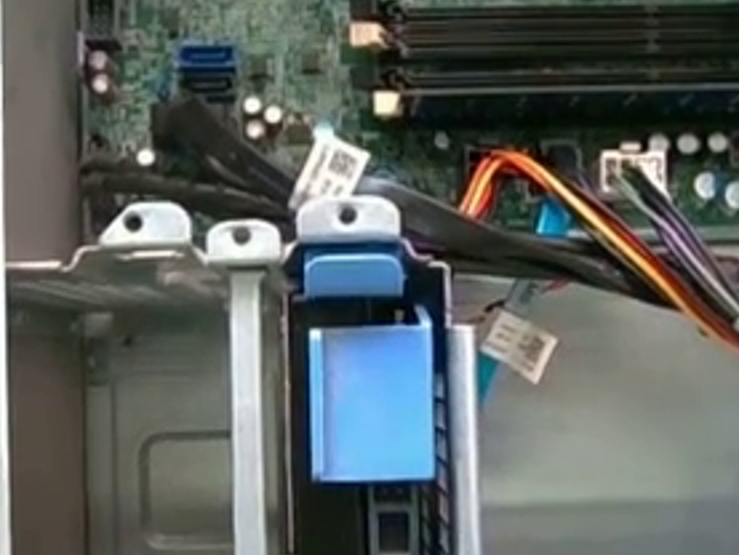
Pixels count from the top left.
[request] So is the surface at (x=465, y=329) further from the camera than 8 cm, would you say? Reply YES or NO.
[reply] YES.
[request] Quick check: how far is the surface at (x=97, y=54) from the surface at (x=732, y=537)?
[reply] 24.7 cm.
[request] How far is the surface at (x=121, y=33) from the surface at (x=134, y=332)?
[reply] 9.0 cm.
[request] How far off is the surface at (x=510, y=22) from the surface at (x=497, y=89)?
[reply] 3.6 cm.
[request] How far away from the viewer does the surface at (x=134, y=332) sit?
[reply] 32.8 cm.
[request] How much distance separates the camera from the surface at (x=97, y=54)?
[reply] 31.3 cm.
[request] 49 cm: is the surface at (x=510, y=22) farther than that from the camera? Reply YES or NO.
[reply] NO.
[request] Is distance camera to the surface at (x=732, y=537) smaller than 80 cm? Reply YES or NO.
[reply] YES.
